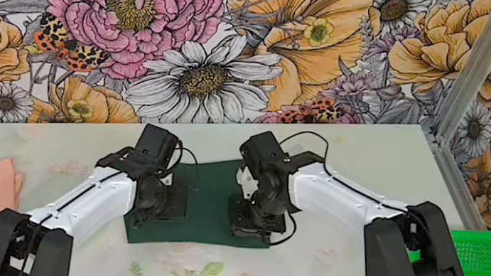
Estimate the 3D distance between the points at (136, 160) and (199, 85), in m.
0.455
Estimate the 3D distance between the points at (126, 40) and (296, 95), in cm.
40.0
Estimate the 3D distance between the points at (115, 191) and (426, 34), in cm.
76.9
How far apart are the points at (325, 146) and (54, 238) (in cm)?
44.4
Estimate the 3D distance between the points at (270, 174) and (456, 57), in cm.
62.4
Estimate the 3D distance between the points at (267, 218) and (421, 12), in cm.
53.1
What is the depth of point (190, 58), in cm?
112.8
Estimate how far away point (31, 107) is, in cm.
123.2
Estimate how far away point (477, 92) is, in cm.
115.5
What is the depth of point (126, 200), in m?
0.738
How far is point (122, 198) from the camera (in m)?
0.730
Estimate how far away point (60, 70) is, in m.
1.154
